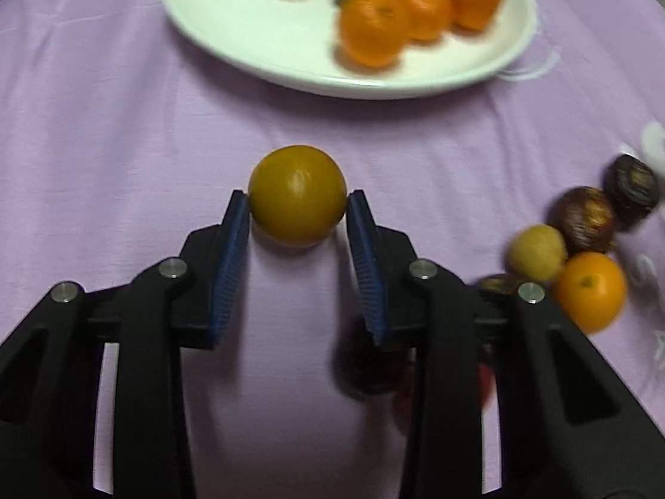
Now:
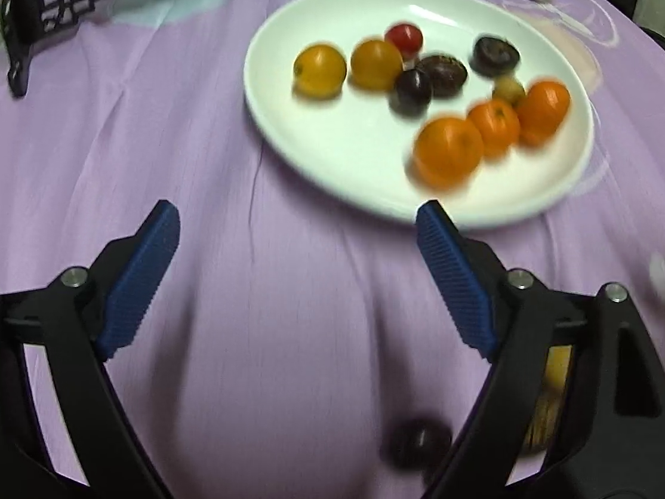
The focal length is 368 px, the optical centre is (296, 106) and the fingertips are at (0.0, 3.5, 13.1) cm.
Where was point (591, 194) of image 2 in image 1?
[542, 79]
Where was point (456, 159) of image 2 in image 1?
[378, 30]
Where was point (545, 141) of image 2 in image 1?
[482, 23]
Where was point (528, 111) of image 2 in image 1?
out of view
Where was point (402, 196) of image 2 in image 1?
[325, 71]
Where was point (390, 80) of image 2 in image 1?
out of view
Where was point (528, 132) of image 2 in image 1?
[463, 16]
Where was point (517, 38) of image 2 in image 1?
out of view
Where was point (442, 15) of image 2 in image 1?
out of view
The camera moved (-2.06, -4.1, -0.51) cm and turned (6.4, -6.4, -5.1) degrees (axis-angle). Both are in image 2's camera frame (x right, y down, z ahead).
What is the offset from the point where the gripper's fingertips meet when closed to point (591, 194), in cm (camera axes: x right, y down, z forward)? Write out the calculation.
Match in image 1: (542, 79)
Lens distortion: too large to triangulate
Depth ≈ 18.6 cm
Right of the camera ≈ 20.2 cm
Down from the camera ≈ 6.0 cm
From the fingertips = (right, down, depth) - fingertips = (20.2, 6.0, 18.6) - (0.0, 3.5, 13.1) = (20.2, 2.5, 5.5) cm
Would the fingertips close on that exact spot? no
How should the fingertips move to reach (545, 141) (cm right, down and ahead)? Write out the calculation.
Match in image 1: (482, 23)
Lens distortion: too large to triangulate
Depth ≈ 20.0 cm
Right of the camera ≈ 16.3 cm
Down from the camera ≈ 2.3 cm
From the fingertips = (right, down, depth) - fingertips = (16.3, 2.3, 20.0) - (0.0, 3.5, 13.1) = (16.3, -1.2, 6.9) cm
Would the fingertips close on that exact spot? no
